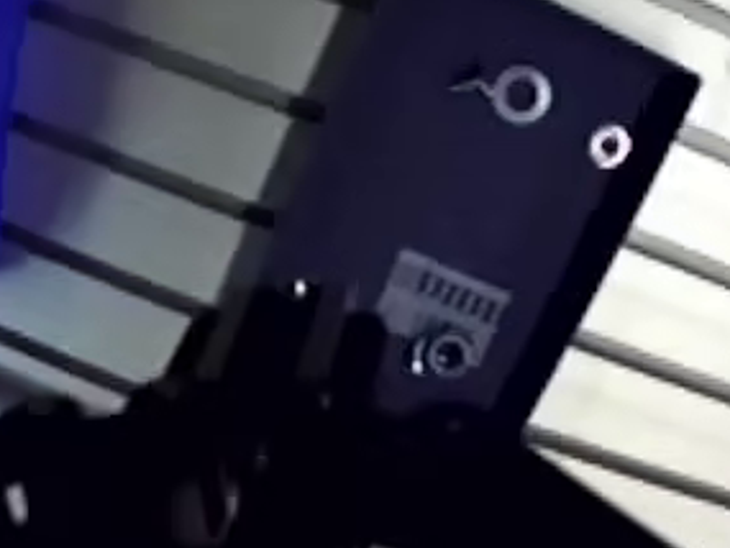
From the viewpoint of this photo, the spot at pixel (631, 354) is 0.429 m away.
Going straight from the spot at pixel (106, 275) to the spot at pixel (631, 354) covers 0.239 m.
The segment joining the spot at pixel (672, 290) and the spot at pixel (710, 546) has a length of 0.138 m.
